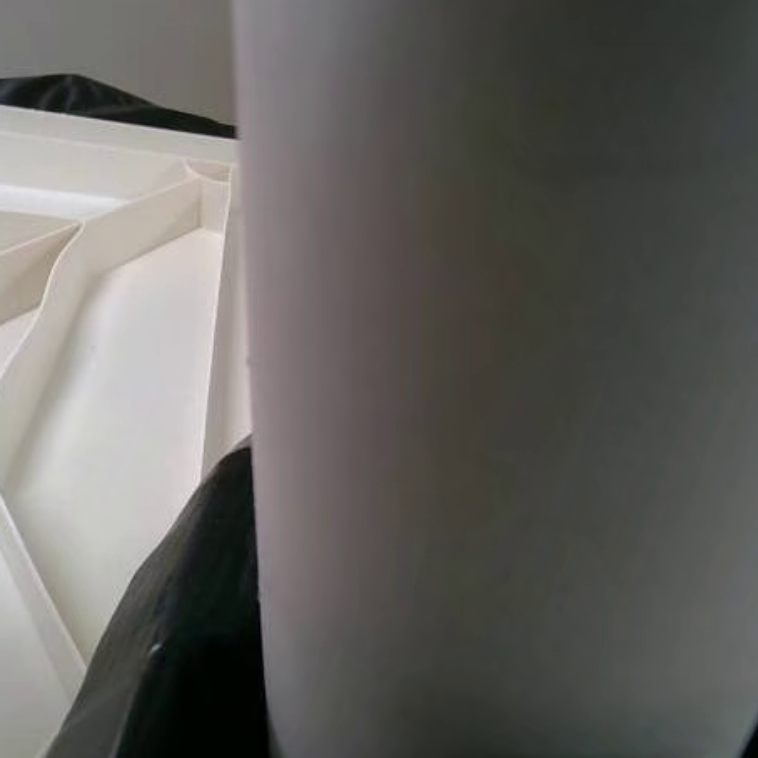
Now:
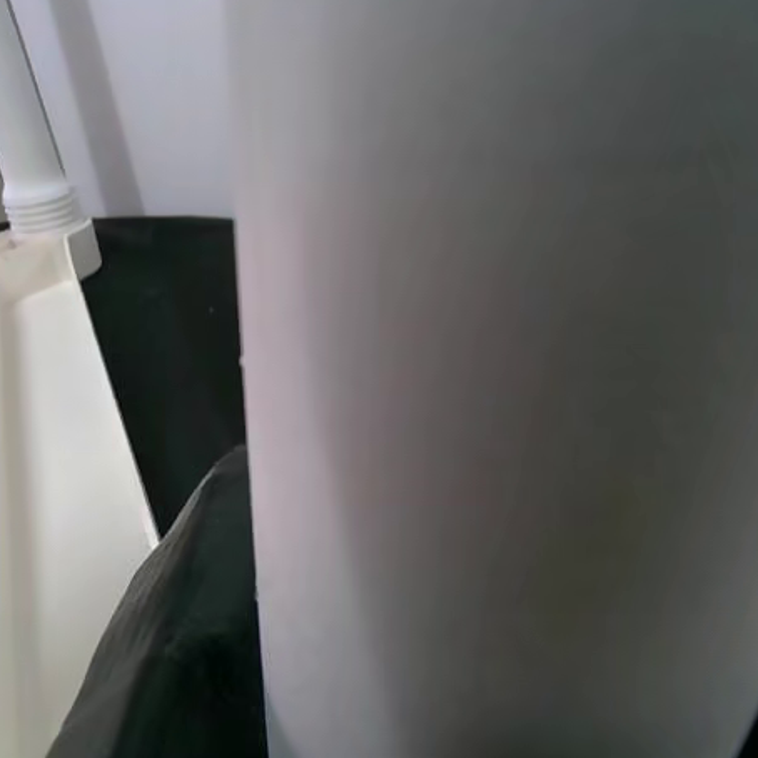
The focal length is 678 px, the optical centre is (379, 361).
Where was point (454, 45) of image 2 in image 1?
out of view
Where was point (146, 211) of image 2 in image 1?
hidden
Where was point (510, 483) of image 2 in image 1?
out of view
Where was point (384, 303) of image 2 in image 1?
out of view
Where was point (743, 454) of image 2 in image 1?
out of view
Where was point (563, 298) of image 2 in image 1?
out of view
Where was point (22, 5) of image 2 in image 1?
out of view
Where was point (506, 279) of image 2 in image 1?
out of view
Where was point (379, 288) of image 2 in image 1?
out of view
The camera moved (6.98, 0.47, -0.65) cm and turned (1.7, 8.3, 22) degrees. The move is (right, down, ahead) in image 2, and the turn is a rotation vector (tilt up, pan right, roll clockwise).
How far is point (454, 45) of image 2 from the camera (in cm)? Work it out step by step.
In image 1: out of view, so can't triangulate
Depth by eye ≈ 4.3 cm
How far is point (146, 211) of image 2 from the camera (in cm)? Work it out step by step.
In image 1: hidden, so can't triangulate
Depth by eye ≈ 57.0 cm
